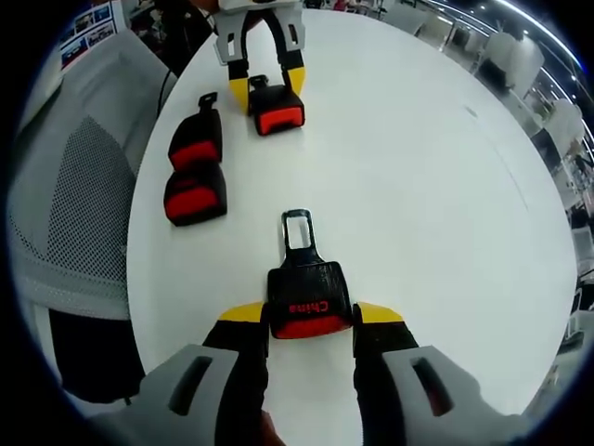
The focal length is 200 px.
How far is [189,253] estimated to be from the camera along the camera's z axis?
0.14m

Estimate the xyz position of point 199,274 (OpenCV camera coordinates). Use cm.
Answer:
(-8.3, 4.1, 13.9)

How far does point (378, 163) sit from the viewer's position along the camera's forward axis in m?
0.20

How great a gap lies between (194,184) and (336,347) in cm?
16.4

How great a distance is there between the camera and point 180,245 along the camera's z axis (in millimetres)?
147

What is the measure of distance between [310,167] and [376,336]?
0.514 feet

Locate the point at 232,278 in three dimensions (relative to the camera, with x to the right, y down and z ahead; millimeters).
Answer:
(-54, 42, 140)

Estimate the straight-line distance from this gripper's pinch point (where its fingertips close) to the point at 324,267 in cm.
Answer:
3.5

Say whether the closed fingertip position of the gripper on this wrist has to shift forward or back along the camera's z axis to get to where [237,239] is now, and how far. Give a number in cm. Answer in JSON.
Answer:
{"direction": "forward", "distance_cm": 2.7}

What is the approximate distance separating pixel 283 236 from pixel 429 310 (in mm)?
144

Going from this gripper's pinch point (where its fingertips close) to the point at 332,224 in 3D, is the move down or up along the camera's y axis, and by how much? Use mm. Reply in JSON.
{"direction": "up", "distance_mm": 61}

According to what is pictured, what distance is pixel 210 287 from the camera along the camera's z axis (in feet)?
0.45

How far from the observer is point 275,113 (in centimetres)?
17.3

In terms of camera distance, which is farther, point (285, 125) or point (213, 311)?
point (285, 125)

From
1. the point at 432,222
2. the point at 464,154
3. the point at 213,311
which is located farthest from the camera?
the point at 464,154

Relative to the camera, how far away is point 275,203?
168 mm

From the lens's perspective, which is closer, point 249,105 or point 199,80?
point 249,105

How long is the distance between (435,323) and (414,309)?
0.03 metres

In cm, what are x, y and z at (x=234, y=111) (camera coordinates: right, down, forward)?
(-9.2, -15.1, 22.2)

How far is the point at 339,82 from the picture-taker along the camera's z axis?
0.27 meters

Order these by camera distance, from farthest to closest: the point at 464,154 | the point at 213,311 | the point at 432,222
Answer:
the point at 464,154
the point at 432,222
the point at 213,311

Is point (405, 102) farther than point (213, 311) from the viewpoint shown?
Yes

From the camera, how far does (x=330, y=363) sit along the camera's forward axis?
11.7cm

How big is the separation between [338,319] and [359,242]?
6.9 cm

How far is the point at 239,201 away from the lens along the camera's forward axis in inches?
6.57

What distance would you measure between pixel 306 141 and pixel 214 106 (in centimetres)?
15.6

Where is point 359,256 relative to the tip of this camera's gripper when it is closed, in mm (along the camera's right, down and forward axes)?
(42, -35, 27)
